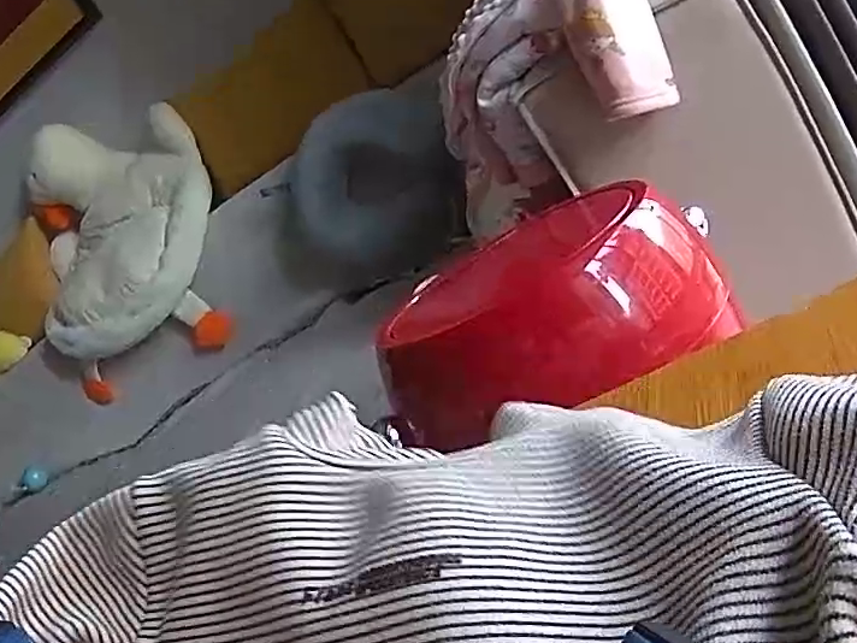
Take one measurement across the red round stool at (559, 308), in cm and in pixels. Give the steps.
Real size: about 23.9 cm
Opposite edges: (386, 388), (707, 241)
Apparent size = sqrt((707 - 386)^2 + (388 - 241)^2) = 353 px
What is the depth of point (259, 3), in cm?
162.6
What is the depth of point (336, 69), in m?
1.568
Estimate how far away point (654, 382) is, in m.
0.367
